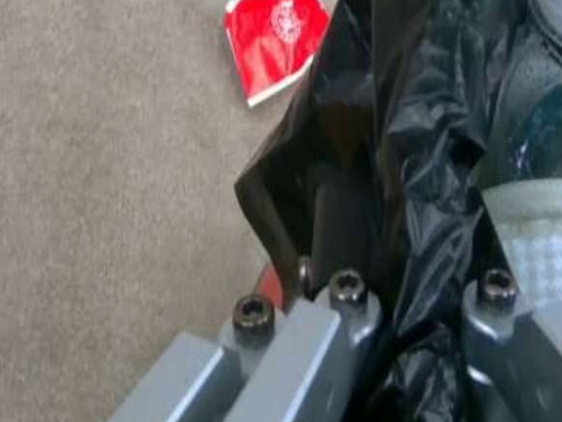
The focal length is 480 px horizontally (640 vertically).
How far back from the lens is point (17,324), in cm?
42.1 centimetres.
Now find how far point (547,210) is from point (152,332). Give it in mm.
407 millimetres.
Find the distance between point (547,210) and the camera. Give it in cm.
9.8 centimetres.
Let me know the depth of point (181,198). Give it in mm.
500 millimetres.
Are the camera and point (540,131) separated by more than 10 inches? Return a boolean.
False
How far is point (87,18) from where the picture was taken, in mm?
510 millimetres.
